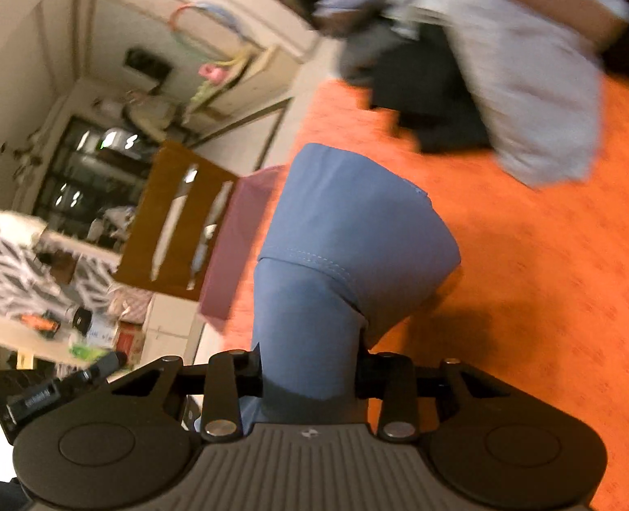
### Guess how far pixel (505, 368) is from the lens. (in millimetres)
around 172 millimetres

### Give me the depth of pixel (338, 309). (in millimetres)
around 90 millimetres

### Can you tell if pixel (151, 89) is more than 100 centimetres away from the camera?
yes

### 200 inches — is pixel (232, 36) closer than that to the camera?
yes

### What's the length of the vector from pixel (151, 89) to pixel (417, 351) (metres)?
around 4.798 metres

